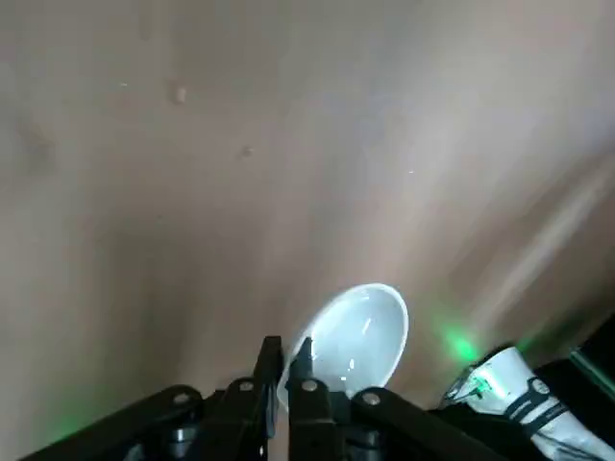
Is the crucible @ (359, 329) nearer to the camera than point (186, 224), or the other way round?
The crucible @ (359, 329).
Depth estimate for point (527, 348), please.
~103.4 cm.
Which sits in front relative to the camera, point (32, 386) or point (328, 315)?
Point (328, 315).
Which one is closer to the lens, point (120, 378) or point (90, 296), in this image?
Point (90, 296).
Depth estimate for point (162, 85), please.
~25.2 cm.
How far off is point (162, 85) from the crucible @ (359, 329)?
~20.8 cm.
